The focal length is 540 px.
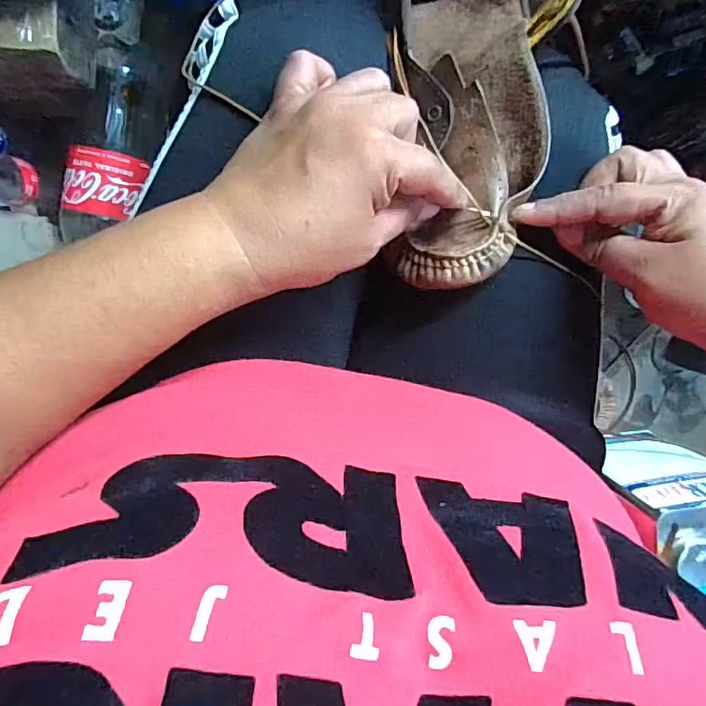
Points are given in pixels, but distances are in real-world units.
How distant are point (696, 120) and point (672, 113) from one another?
0.03m

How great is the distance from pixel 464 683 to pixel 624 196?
0.755 feet

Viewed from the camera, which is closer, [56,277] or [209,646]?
[209,646]

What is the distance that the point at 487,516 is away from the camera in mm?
187

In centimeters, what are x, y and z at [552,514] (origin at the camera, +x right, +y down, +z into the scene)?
(7.0, 5.7, 19.4)

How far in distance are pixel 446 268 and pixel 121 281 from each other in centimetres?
16.2

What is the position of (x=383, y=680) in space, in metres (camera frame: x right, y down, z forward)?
(0.008, 0.082, 0.141)

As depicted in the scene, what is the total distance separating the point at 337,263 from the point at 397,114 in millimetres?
75

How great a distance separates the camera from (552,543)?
180 mm

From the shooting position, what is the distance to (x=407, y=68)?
29.1 cm

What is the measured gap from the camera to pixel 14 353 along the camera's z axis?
0.20 m

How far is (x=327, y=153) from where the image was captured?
0.22 m

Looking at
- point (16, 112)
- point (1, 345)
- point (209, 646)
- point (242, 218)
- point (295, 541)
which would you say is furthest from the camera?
point (16, 112)

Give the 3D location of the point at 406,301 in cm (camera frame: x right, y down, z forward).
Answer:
(3.3, -3.2, 33.0)

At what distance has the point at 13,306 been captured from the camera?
0.654 feet

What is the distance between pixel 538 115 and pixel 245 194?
0.16m

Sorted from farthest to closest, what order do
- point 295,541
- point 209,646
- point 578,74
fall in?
point 578,74
point 295,541
point 209,646

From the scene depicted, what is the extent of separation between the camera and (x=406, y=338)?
0.34m

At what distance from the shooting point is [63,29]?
47.9cm

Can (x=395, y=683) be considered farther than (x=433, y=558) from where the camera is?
No

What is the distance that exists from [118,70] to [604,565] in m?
0.67

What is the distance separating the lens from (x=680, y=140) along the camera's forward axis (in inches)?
25.99

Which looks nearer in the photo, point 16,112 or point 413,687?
point 413,687
